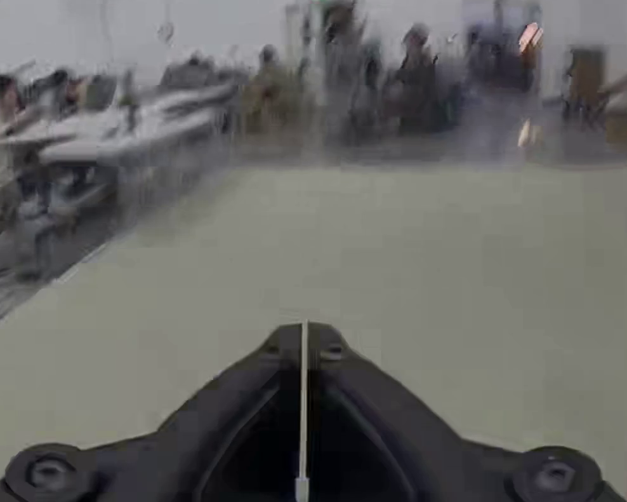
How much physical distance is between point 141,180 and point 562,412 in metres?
1.303

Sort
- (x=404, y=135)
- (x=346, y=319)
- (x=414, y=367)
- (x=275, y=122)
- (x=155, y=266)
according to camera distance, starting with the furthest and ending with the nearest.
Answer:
(x=275, y=122) → (x=404, y=135) → (x=155, y=266) → (x=346, y=319) → (x=414, y=367)

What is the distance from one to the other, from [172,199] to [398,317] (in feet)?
3.343

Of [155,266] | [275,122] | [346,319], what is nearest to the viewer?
[346,319]

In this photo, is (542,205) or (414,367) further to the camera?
(542,205)

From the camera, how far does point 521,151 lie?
353.0cm

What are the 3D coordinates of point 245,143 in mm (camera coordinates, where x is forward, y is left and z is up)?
(4846, 954, 1483)

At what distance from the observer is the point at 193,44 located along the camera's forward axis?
6.402 m

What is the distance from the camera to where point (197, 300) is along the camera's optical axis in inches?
28.71

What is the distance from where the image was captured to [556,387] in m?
0.435

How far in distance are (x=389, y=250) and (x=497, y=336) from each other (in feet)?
1.202

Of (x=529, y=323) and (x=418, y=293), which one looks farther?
(x=418, y=293)

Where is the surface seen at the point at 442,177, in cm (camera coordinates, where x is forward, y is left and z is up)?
(131.9, -50.0, 26.7)

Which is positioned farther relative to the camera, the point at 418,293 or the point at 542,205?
the point at 542,205

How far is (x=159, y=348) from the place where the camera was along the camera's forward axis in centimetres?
59.7

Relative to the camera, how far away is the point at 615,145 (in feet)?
11.331

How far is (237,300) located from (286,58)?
269.53 inches

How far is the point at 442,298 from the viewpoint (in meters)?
0.672

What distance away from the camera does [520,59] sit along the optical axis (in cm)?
573.8

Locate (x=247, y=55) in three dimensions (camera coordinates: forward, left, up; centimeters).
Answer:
(641.7, 133.0, 387.7)

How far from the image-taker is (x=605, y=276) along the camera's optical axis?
2.046 feet

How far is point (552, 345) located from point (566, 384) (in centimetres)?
8.5

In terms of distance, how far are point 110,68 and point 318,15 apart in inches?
199.61
